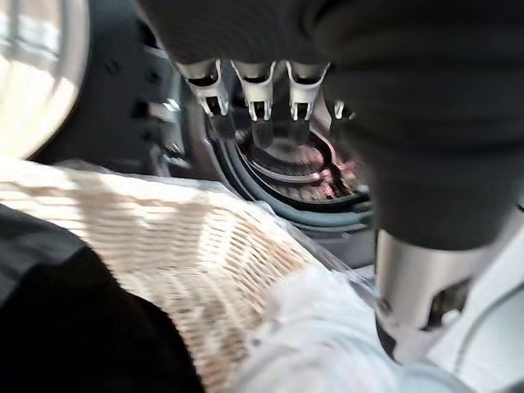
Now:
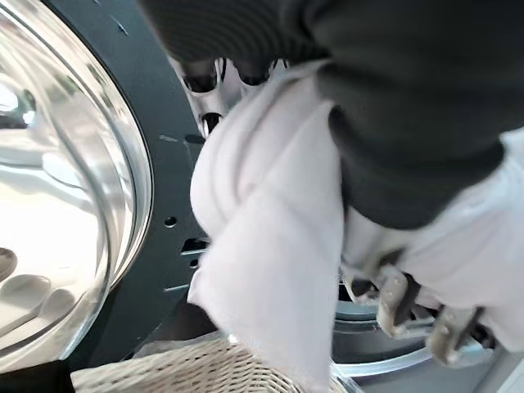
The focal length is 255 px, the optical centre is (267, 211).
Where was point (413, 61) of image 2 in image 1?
on the gripper
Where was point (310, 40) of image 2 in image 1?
on the gripper
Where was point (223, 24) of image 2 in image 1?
on the gripper
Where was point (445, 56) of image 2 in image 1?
on the gripper
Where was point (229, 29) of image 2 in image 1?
on the gripper
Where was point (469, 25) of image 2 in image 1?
on the gripper
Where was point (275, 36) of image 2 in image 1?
on the gripper
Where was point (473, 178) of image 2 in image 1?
on the gripper
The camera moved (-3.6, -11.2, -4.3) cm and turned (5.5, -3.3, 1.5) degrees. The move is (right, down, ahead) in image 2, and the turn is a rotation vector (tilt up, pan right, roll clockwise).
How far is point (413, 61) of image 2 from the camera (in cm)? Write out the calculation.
In image 1: it moves with the camera, so can't triangulate
Estimated depth ≈ 4.7 cm
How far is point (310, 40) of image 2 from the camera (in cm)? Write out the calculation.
In image 1: it moves with the camera, so can't triangulate
Estimated depth ≈ 5.9 cm
